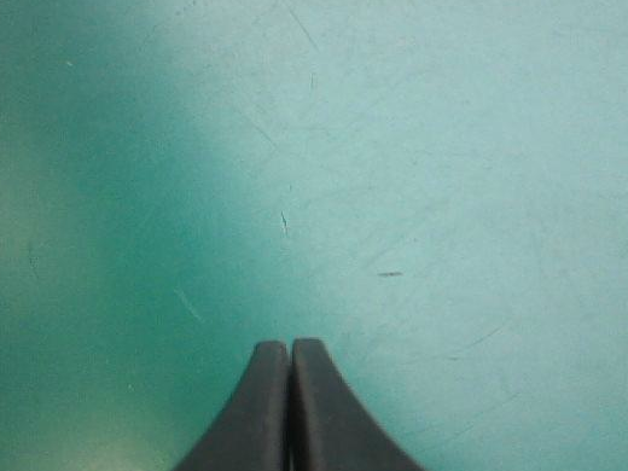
distance the spot at pixel (170, 46) and the spot at pixel (126, 467)
(in cm) Digits only.

19.0

What's the depth of the spot at pixel (285, 207) in this frame? (in cm) Digits only.

26.0

Estimate the distance that separates the spot at pixel (515, 139) and the spot at pixel (285, 207). (in cm) Digits only.

10.3

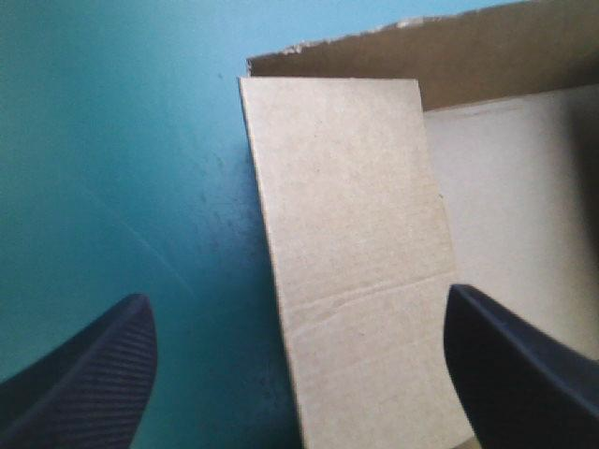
distance the spot at pixel (296, 145) and the spot at pixel (581, 322)
(in cm) Digits only.

23.9

What's the depth of the spot at pixel (296, 145) in this frame? (in cm) Digits only.

19.2

Estimate the distance that separates the spot at pixel (421, 158) and the spot at pixel (468, 265). (in cm) Digits only.

11.1

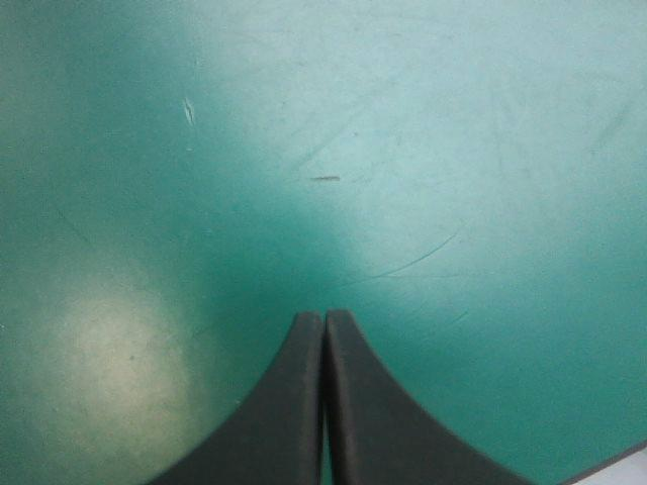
distance the spot at pixel (42, 307) and the spot at pixel (567, 468)
(in cm) Digits only.

18.3

What's the depth of the spot at pixel (225, 52) in this frame? (in cm) Digits only.

16.8

Estimate the distance that separates the spot at pixel (280, 202) and the spot at pixel (225, 52). (in cm) Digits only.

5.4

